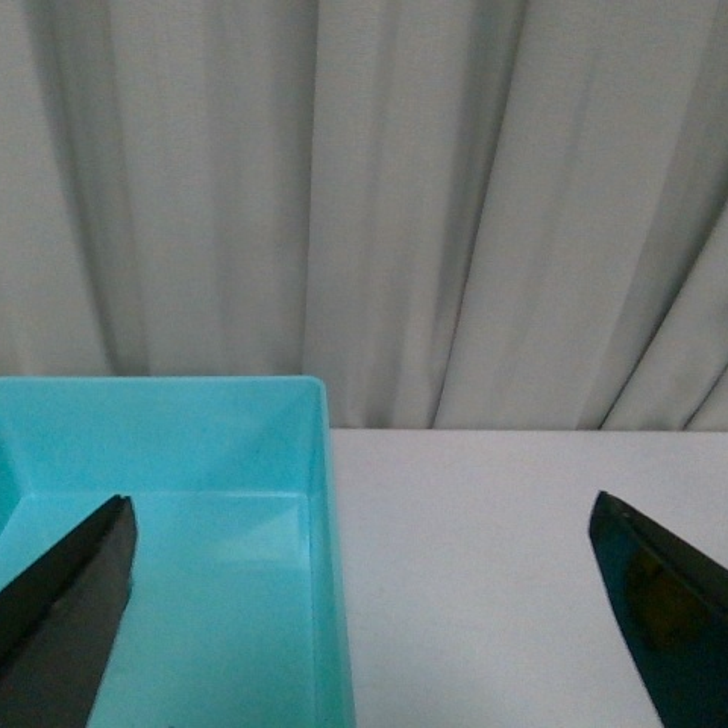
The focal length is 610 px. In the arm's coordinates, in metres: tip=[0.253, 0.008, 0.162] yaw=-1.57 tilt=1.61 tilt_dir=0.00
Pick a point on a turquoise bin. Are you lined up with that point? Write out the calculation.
Turquoise bin: at (326, 501)
Spot straight below the gripper: below the picture
Gap right in the picture: about 0.010 m
Gap up in the picture: about 0.172 m
Picture right, in the arm's axes = (cos(yaw), sin(yaw)) = (cos(-1.57), sin(-1.57)) = (0.001, -1.000)
Picture up, in the arm's axes = (-sin(yaw), cos(yaw)) = (1.000, 0.001)
Move = gap right * picture right + gap up * picture up = 0.010 * (0.001, -1.000) + 0.172 * (1.000, 0.001) = (0.172, -0.010) m
Target = tip + move = (0.253, 0.008) + (0.172, -0.010) = (0.425, -0.002) m
Length of the move = sqrt(0.172^2 + (-0.010)^2) = 0.172 m
Lined up (within 0.02 m)? 0.172 >= 0.02, so no
